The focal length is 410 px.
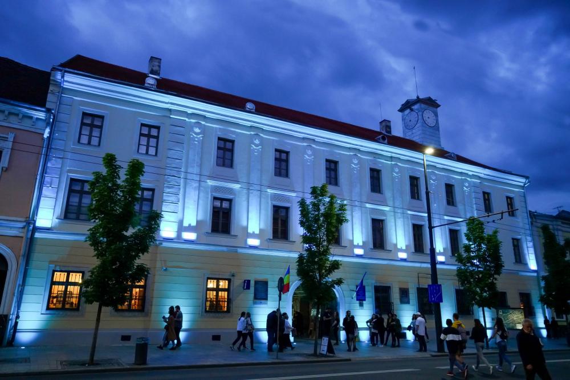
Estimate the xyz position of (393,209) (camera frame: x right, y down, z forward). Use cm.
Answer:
(716, 132, 2730)

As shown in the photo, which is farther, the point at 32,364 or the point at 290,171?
the point at 290,171

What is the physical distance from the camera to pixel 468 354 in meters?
19.0

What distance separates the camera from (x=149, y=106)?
71.3 feet

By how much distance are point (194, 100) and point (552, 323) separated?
1159 inches

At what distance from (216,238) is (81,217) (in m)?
6.38

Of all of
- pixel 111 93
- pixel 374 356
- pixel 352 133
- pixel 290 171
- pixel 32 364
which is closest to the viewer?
pixel 32 364

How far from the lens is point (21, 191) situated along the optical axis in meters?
17.9

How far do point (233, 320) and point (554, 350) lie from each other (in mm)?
16443

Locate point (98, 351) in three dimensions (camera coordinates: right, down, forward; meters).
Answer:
(-7.01, 6.10, 15.52)

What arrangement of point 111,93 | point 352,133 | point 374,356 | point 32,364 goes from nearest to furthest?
point 32,364, point 374,356, point 111,93, point 352,133

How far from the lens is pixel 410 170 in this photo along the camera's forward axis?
2928cm

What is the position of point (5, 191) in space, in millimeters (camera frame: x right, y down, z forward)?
(-11960, 73, 17625)

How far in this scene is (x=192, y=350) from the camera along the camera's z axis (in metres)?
16.8

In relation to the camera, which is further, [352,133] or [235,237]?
[352,133]

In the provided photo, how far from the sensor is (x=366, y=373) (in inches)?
463

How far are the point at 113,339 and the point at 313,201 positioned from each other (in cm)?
1063

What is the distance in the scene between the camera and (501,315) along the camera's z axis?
1077 inches

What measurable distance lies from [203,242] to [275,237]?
4232 mm

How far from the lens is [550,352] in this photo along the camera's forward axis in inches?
802

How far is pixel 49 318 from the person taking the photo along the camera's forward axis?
56.3ft

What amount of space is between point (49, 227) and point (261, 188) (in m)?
10.5

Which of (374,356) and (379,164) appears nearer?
(374,356)
